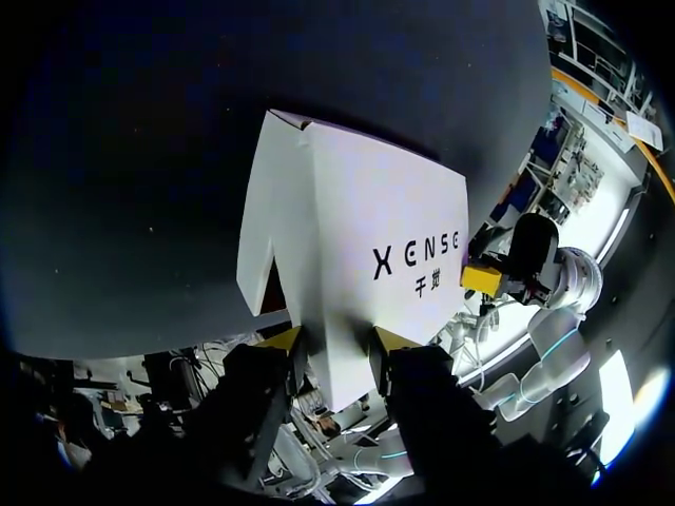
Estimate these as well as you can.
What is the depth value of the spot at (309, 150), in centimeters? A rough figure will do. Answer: It's 9 cm away.
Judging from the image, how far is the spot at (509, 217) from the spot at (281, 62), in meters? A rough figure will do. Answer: 4.61 m
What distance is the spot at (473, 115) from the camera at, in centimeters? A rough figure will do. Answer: Roughly 20 cm from the viewpoint.
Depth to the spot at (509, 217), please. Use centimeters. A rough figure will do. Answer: Looks like 330 cm.
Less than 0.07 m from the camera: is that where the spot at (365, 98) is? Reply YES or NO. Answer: NO
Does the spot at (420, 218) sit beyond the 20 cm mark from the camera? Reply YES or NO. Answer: NO
